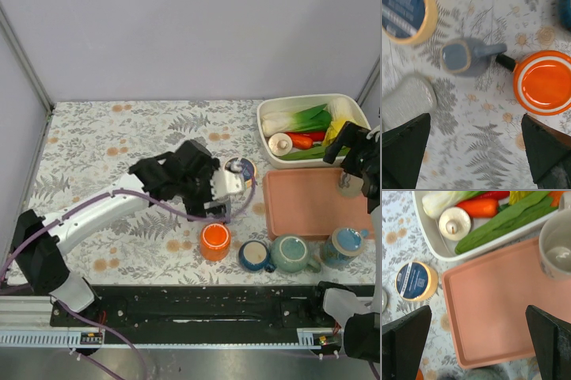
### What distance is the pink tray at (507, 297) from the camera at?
37.7 centimeters or so.

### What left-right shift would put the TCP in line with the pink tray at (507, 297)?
Estimate: 6.4 centimeters to the right.

